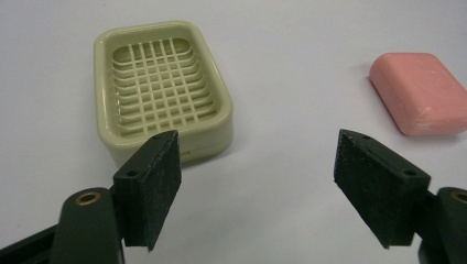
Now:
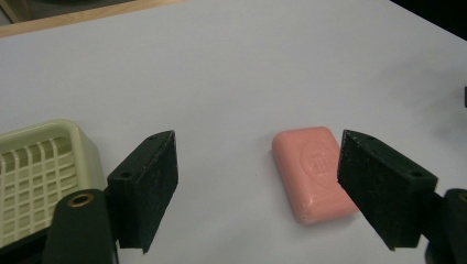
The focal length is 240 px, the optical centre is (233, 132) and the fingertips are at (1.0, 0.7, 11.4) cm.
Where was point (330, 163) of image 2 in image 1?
[442, 80]
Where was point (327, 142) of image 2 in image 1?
[435, 64]
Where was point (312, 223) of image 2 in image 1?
[419, 134]
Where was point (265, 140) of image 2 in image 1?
[361, 68]
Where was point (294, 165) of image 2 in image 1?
[404, 78]
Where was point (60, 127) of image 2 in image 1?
[181, 27]
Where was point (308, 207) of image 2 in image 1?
[424, 112]
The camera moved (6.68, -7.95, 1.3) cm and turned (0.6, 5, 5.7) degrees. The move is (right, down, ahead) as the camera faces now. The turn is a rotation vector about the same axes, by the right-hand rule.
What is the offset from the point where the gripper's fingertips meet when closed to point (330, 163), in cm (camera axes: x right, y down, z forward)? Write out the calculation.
In image 1: (442, 80)
Lens distortion: small
With the camera's turn undone = (442, 80) rotated by (-0.6, -5, -5.7) degrees = (402, 68)
Disparity in y = 68 − 163 = -95 px
Pixels from centre = 68 − 132 = -64 px
Depth = (focal length × move down − pixels from centre × move ahead) / disparity = (240 × (-7.95) − (-64) × 1.3) / (-95) = (-1908 − (-83.2)) / (-95) = -1824.8 / (-95) = 19.2 cm
Right of the camera = (x − centre x) × depth / focal length = (330 − 233) × 19.2 / 240 = 7.8 cm
Down from the camera = (y − centre y) × depth / focal length = (163 − 132) × 19.2 / 240 = 2.5 cm
Offset = (right, down, depth) − fingertips = (7.8, 2.5, 19.2) − (1.0, 0.7, 11.4) = (6.8, 1.8, 7.8) cm
Would closing now pinch that exact spot? no
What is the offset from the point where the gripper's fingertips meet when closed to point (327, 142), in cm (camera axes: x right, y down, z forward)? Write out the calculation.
In image 1: (435, 64)
Lens distortion: small
With the camera's turn undone = (435, 64) rotated by (-0.6, -5, -5.7) degrees = (394, 54)
Disparity in y = 54 − 142 = -88 px
Pixels from centre = 54 − 132 = -78 px
Depth = (focal length × move down − pixels from centre × move ahead) / disparity = (240 × (-7.95) − (-78) × 1.3) / (-88) = (-1908 − (-101.4)) / (-88) = -1806.6 / (-88) = 20.5 cm
Right of the camera = (x − centre x) × depth / focal length = (327 − 233) × 20.5 / 240 = 8.0 cm
Down from the camera = (y − centre y) × depth / focal length = (142 − 132) × 20.5 / 240 = 0.9 cm
Offset = (right, down, depth) − fingertips = (8.0, 0.9, 20.5) − (1.0, 0.7, 11.4) = (7.0, 0.2, 9.1) cm
Would closing now pinch that exact spot? no
